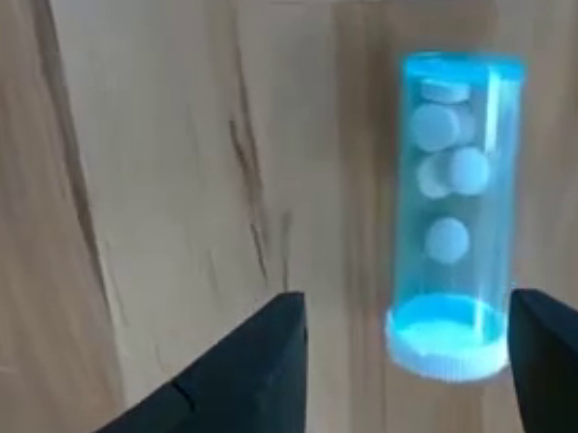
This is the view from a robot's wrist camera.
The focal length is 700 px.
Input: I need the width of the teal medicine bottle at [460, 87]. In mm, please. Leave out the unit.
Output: 25
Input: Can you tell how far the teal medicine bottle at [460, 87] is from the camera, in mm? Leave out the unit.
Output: 132
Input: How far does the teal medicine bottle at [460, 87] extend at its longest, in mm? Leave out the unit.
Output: 64
